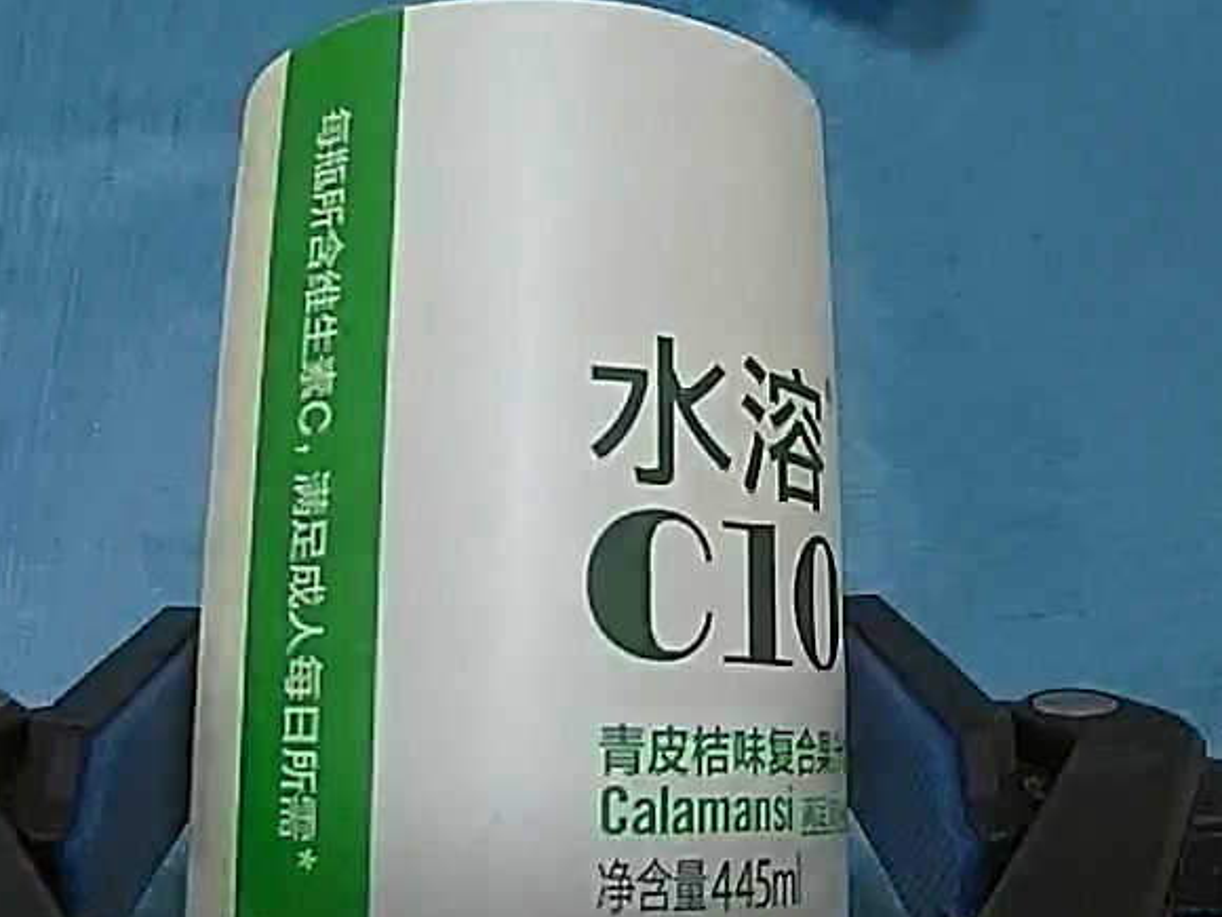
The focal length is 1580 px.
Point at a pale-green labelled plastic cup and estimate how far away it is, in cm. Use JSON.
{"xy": [527, 506], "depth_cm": 11.9}
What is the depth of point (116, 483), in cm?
20.5
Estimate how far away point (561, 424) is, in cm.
12.2
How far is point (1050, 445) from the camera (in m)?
0.225
